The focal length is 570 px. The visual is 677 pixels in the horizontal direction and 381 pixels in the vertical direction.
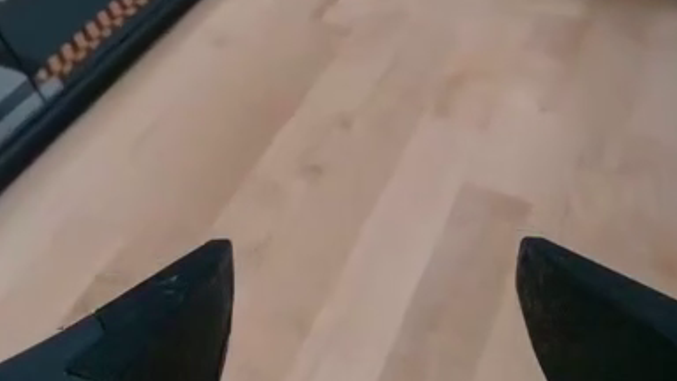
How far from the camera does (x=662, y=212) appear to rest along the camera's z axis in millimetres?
379

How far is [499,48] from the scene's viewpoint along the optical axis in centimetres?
48.6

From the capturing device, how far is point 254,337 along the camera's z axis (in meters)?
0.338

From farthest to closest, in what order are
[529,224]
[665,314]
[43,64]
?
[43,64]
[529,224]
[665,314]

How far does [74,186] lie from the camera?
0.415 metres

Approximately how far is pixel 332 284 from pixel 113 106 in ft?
0.811

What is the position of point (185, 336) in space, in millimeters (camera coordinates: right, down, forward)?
(-22, 20, 80)

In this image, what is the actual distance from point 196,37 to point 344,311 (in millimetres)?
302

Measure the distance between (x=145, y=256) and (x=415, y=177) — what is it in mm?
192

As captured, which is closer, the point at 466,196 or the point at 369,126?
the point at 466,196

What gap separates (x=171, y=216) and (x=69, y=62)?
5.474 ft

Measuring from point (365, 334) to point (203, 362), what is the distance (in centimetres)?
25.7

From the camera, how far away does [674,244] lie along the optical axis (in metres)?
0.363

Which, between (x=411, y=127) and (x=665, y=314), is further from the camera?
(x=411, y=127)

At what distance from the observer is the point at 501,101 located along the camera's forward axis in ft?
1.468

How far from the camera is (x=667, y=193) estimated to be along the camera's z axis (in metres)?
0.388

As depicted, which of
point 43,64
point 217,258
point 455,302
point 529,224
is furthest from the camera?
point 43,64

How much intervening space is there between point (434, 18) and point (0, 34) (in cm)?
194.9

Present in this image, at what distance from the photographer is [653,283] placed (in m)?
0.348

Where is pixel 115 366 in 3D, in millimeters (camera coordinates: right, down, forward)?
(-24, 19, 62)

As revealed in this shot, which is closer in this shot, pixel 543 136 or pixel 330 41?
pixel 543 136

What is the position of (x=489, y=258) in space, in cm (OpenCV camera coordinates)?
(9.5, 4.2, 36.4)

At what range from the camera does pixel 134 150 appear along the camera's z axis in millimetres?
433
